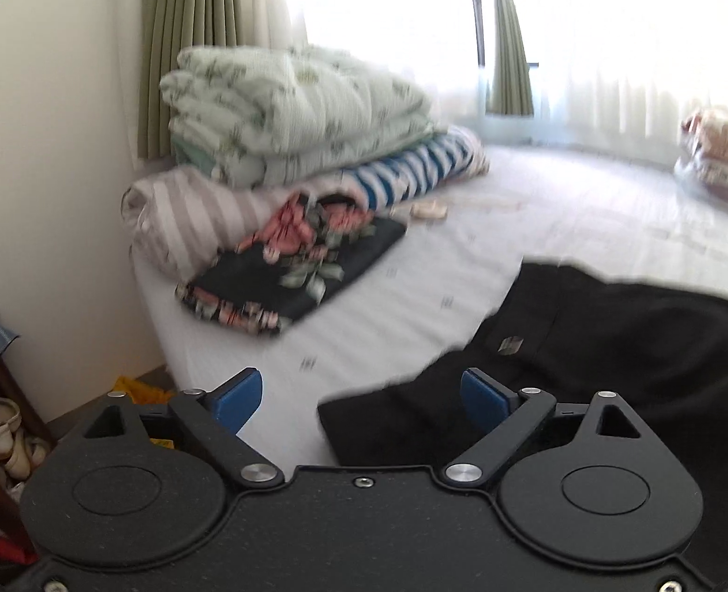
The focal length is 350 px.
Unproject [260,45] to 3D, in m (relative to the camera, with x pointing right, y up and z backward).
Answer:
(-0.271, 0.649, -0.709)

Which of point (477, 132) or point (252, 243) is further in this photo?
point (477, 132)

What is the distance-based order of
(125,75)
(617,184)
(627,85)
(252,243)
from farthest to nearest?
(627,85), (617,184), (125,75), (252,243)

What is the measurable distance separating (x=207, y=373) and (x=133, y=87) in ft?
2.469

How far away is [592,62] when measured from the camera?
107.6cm

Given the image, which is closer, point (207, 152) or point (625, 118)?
point (207, 152)

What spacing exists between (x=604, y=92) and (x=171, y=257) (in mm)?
1773

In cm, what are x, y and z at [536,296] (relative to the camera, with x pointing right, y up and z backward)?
(17.4, -0.2, -32.3)

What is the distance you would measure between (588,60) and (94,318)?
2.157m

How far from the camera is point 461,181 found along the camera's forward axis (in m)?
0.825

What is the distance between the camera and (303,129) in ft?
1.412

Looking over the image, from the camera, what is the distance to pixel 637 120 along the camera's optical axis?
105.6 cm

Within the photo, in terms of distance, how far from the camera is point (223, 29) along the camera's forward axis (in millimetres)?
607

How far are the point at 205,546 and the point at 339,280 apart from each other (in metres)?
0.354

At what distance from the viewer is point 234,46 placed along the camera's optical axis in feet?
2.117

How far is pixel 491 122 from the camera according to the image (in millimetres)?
1562

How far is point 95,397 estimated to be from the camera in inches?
32.06
